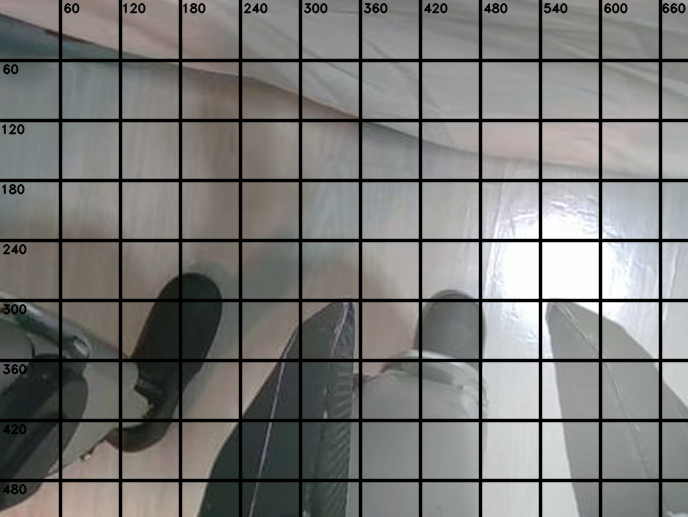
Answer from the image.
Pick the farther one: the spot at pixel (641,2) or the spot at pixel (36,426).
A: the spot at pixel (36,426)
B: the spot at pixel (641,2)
A
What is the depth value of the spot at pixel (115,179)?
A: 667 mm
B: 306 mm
A
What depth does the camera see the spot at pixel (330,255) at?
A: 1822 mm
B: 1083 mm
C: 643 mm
C
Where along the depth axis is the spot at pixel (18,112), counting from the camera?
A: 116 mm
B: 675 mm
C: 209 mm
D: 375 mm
B
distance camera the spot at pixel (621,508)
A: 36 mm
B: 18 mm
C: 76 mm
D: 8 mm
C
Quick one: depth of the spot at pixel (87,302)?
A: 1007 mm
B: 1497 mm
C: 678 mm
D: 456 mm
C
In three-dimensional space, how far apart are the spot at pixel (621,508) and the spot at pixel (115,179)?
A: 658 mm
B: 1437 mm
A
